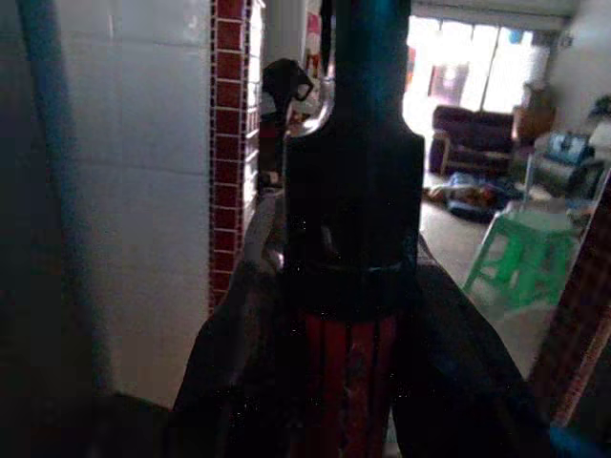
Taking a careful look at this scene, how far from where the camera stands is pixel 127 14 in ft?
2.156

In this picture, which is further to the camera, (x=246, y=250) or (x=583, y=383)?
(x=583, y=383)

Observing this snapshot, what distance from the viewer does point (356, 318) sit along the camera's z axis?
0.063 m

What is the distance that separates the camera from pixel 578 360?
0.945 metres

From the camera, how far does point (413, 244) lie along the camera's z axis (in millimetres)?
63

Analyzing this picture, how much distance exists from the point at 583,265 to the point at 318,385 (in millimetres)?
1127

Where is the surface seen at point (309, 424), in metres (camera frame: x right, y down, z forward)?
(0.000, 0.037, 0.074)

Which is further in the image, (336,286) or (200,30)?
(200,30)

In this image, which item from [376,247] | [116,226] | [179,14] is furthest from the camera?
[116,226]

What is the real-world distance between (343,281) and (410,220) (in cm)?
1.4

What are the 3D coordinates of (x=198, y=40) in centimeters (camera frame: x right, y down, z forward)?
(-18.8, -31.8, 66.0)

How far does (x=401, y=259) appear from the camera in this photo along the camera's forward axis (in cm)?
6.2

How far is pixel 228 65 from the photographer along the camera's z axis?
26.32 inches

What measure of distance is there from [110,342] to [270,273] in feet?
3.283

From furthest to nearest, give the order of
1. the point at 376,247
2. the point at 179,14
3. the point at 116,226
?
1. the point at 116,226
2. the point at 179,14
3. the point at 376,247

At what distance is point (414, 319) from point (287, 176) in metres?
0.031

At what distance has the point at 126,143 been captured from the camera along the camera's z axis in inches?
29.22

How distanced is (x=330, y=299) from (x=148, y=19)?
2.455ft

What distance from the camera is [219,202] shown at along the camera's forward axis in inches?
30.06

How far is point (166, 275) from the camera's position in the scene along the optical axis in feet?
2.759

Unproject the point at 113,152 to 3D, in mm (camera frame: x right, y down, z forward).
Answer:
(-378, -146, 752)

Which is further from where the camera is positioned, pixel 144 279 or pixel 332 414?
pixel 144 279

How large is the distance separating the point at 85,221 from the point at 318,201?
887mm
